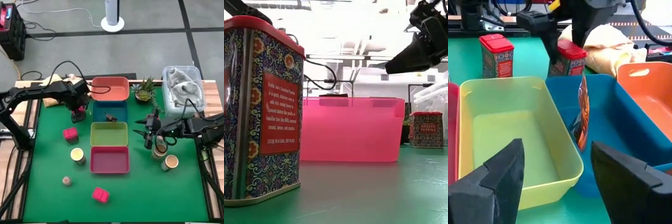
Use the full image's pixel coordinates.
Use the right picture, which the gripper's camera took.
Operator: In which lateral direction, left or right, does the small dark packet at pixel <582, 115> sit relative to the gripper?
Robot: right
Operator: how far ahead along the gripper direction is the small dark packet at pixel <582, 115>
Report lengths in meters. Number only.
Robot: 0.120
